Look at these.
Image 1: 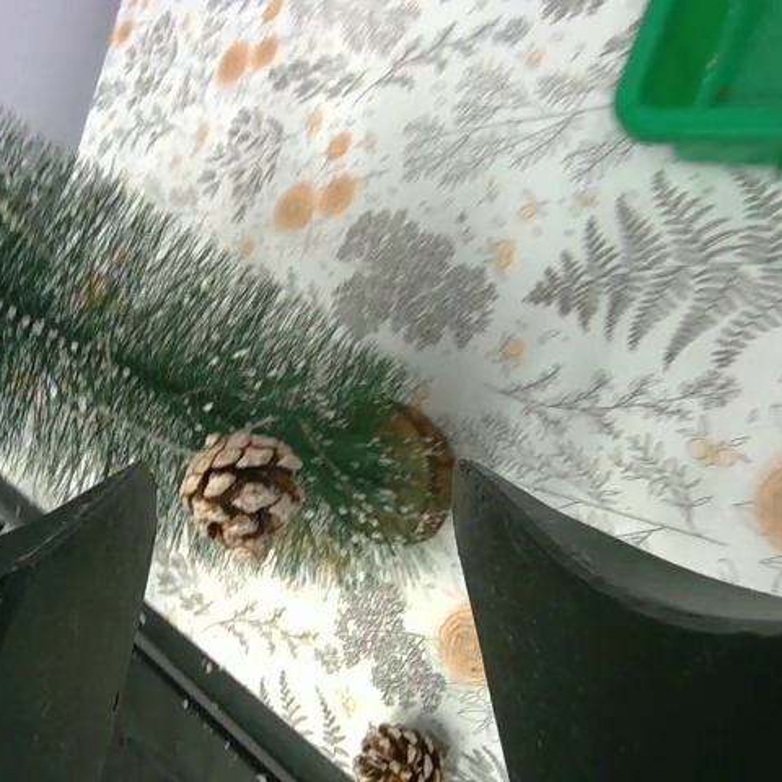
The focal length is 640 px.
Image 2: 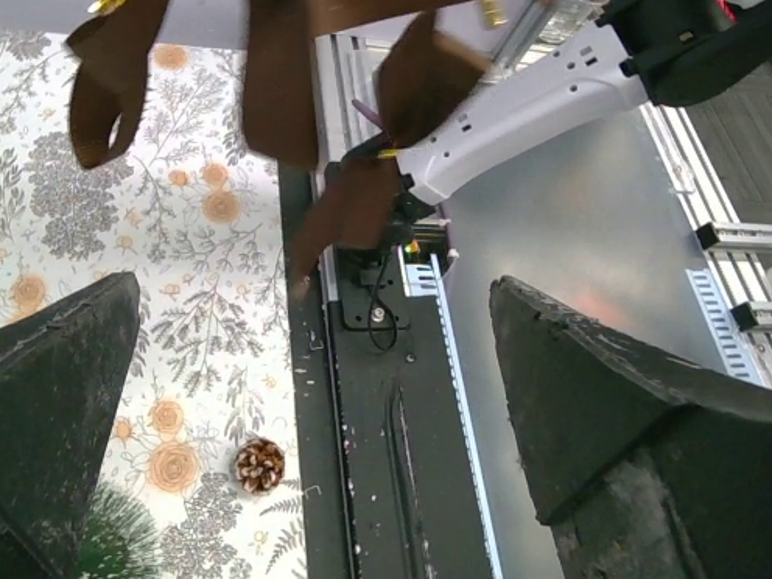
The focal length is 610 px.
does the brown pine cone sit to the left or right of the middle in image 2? left
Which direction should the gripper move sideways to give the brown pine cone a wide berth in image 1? right
